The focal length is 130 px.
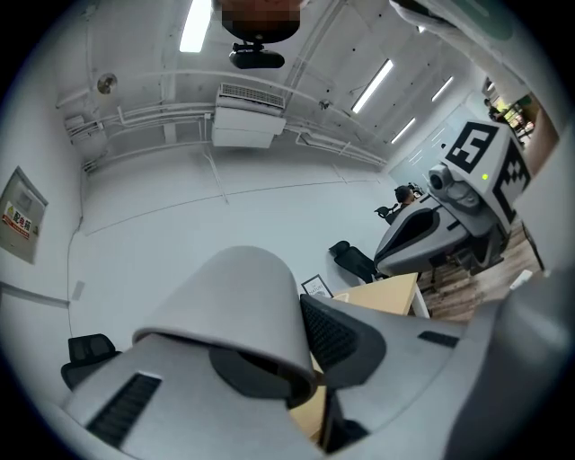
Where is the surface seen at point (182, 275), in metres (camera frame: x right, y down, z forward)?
(-0.894, 0.376, 0.934)

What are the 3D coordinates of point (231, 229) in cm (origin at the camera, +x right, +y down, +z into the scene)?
(-59.4, -1.1, 131.8)

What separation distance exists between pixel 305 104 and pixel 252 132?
164.5 cm

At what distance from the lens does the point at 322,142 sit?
237.6 cm

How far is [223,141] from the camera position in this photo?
150.6cm

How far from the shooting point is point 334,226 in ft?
6.68

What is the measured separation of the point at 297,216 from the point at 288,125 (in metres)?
1.50

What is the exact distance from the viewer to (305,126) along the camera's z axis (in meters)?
2.10

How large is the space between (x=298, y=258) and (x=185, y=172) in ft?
5.64

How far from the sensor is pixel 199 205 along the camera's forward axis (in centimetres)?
127.2

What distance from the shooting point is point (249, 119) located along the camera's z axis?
55.35 inches

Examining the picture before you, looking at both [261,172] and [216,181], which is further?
[261,172]

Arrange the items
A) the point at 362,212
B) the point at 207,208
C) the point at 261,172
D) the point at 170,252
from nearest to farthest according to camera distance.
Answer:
the point at 170,252 < the point at 207,208 < the point at 261,172 < the point at 362,212

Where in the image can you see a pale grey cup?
[229,306]

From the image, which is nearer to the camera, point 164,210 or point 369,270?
point 164,210

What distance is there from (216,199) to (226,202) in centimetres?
12.9

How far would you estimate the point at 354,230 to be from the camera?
2235 millimetres

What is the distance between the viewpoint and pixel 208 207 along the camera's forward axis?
130.7 centimetres
